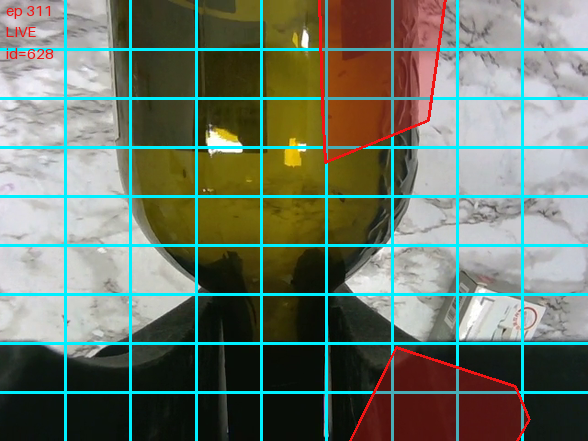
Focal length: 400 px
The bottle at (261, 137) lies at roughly 7.3 cm from the camera.
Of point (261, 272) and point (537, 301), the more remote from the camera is point (537, 301).
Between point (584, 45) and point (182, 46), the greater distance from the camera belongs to point (584, 45).
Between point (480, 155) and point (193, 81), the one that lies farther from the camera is point (480, 155).
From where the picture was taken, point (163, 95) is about 7.5 cm away.
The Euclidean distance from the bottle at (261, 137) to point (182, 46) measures 2.1 cm.
